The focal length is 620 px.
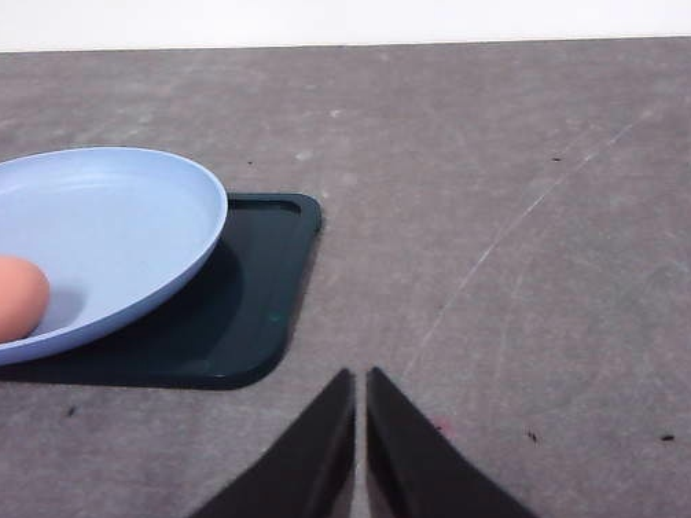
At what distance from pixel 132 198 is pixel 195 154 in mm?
91

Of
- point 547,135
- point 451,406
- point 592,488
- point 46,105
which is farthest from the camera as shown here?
point 46,105

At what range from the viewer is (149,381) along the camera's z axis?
0.936 ft

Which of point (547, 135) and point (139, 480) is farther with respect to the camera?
point (547, 135)

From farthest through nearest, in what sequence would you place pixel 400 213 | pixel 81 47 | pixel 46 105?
pixel 81 47 → pixel 46 105 → pixel 400 213

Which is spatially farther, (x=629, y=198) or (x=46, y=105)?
(x=46, y=105)

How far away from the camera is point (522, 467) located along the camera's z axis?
0.241m

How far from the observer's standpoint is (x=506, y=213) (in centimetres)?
38.8

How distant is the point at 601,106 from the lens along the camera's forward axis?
517mm

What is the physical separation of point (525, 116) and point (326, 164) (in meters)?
0.178

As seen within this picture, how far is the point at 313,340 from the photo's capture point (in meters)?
0.306

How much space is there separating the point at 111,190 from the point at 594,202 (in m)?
0.313

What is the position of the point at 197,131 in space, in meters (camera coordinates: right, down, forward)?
(-0.124, -0.107, 0.519)

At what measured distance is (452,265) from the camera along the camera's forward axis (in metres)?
0.348

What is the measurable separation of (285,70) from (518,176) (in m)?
0.305

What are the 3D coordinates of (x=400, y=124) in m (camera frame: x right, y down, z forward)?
(0.045, -0.111, 0.509)

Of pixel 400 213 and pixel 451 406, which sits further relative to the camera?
pixel 400 213

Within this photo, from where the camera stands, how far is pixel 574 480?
9.25 inches

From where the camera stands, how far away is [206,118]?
0.538m

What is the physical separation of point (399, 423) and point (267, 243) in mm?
279

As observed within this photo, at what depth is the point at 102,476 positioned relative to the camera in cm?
25.0

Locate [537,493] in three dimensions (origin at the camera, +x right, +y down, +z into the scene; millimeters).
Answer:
(71, 86, 232)

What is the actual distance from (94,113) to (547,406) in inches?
18.60
